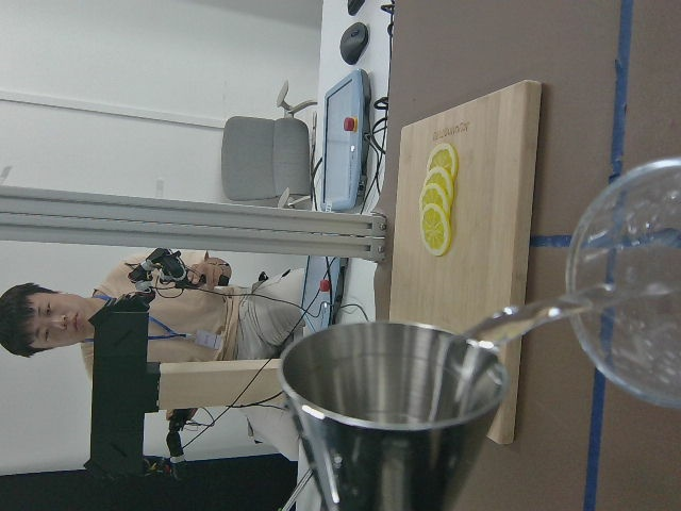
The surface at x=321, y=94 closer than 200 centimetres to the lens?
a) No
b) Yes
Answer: b)
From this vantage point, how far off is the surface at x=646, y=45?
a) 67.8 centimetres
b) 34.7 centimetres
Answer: b)
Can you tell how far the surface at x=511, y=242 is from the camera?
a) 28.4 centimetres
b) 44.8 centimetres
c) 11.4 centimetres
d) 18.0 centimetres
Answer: b)
